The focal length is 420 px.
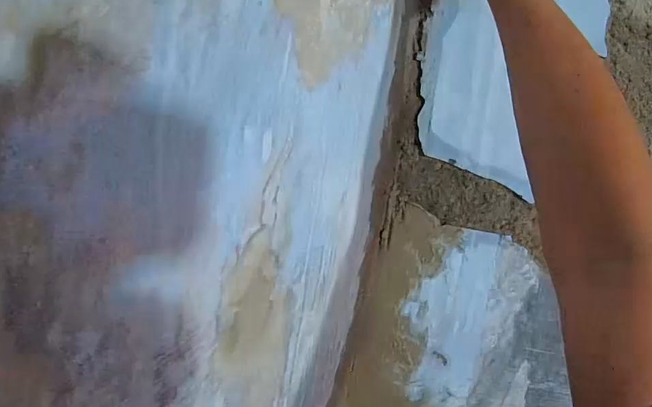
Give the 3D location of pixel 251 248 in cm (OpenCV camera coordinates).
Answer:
(-3.8, 2.3, 21.1)

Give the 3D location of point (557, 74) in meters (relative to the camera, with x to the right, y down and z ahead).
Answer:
(0.145, -0.087, 0.229)

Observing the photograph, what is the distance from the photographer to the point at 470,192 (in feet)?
1.587

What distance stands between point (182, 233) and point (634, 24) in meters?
0.558

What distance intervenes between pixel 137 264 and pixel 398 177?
0.409 meters

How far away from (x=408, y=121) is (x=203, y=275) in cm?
37.9

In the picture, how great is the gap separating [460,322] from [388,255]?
126 mm

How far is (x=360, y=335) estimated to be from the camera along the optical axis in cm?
53.6

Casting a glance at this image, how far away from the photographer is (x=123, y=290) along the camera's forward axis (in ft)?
0.414

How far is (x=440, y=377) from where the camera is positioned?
0.507 metres

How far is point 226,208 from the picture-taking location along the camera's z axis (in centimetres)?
18.1

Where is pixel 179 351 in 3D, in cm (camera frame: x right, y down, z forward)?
(-6.4, 6.2, 16.3)

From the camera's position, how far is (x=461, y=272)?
0.490 metres

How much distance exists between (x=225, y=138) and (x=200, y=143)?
1.7 cm

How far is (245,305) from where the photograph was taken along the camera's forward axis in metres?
0.216

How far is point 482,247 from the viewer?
480mm

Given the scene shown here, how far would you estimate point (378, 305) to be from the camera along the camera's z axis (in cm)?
52.6
